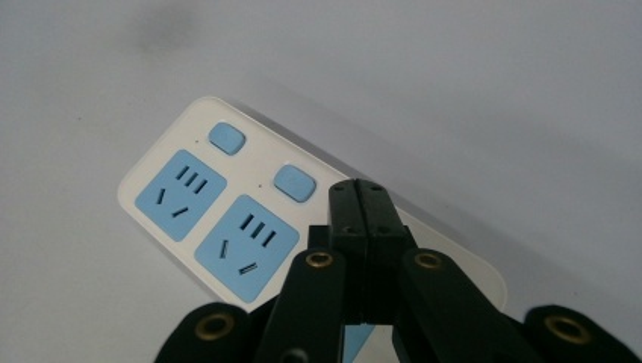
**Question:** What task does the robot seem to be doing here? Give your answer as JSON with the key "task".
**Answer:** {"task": "reaching toward a power strip, perhaps to press one of its switches"}

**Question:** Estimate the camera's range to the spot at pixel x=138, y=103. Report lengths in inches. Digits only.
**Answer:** 8.3

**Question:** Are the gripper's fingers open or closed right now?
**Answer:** Closed, fingertips together

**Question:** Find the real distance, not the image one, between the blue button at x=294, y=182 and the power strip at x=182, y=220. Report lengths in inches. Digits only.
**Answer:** 2.1

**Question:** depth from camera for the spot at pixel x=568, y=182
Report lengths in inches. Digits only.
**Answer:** 6.0

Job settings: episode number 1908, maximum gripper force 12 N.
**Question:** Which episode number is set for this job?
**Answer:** Episode 1908

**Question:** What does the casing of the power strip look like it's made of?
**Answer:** It looks like it's made of smooth, hard plastic.

